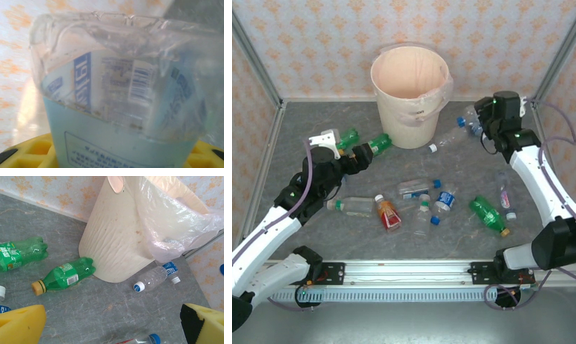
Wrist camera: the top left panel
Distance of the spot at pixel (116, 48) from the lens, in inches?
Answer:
9.3in.
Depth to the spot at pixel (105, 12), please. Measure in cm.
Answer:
39.2cm.
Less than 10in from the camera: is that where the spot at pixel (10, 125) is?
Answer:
No.
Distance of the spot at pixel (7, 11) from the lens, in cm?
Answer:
30.2cm.
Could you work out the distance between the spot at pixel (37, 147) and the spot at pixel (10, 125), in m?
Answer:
0.566m.
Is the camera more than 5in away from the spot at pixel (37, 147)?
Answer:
No.
